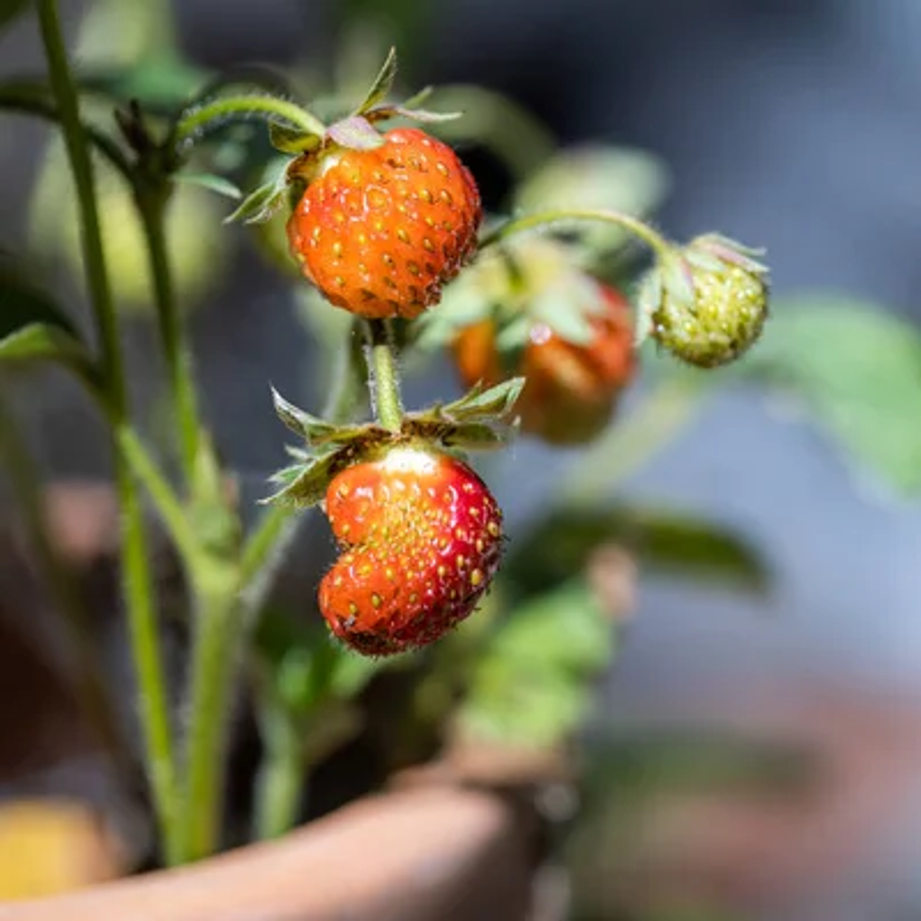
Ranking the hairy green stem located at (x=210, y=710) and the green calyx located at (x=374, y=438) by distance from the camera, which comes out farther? The hairy green stem
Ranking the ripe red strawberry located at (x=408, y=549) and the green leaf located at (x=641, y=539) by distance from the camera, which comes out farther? The green leaf
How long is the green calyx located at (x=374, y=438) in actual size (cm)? About 2.1 centimeters
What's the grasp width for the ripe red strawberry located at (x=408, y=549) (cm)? About 1.8 centimeters
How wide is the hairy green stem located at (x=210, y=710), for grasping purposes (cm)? About 0.4 centimeters
